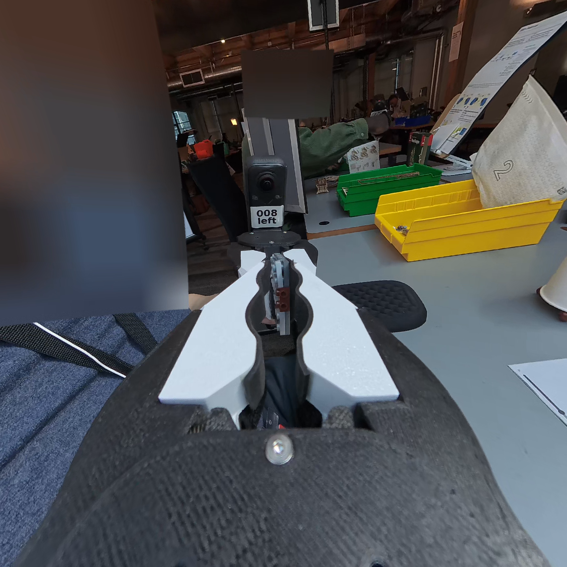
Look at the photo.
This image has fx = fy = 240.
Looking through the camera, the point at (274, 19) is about 371.7 centimetres away.
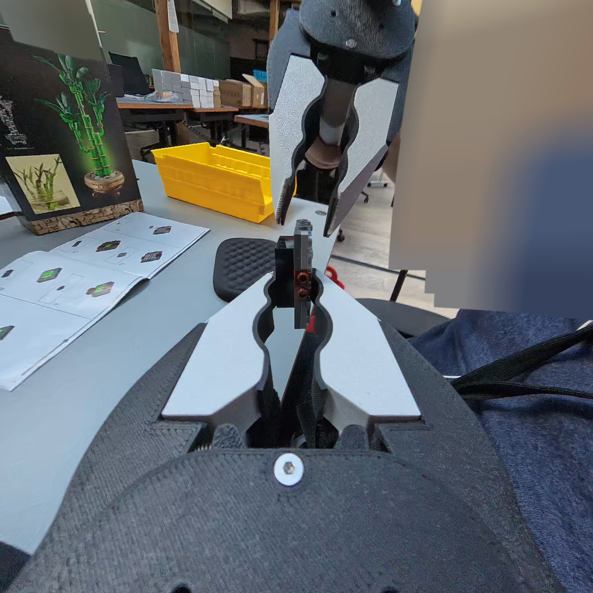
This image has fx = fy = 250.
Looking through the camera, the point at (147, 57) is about 475.7 centimetres away.
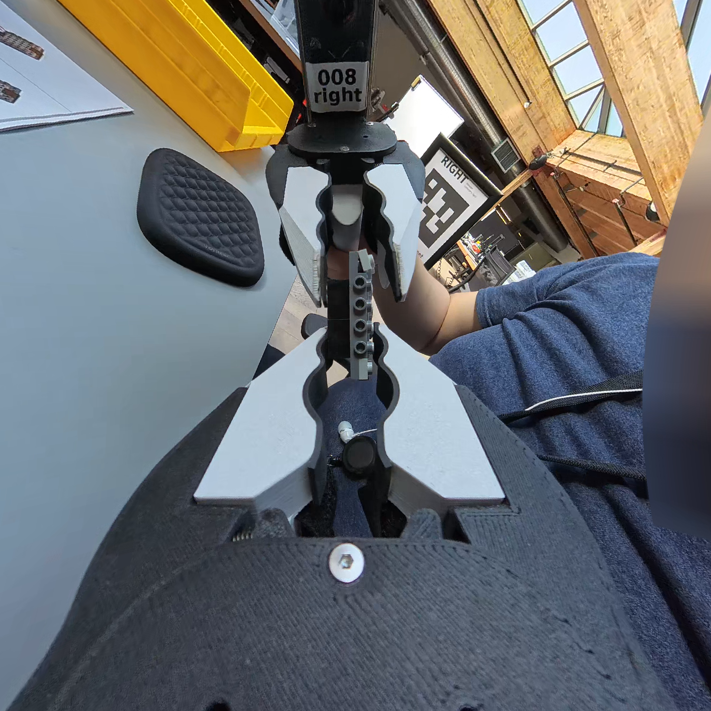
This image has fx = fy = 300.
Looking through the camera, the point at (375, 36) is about 17.0 centimetres away.
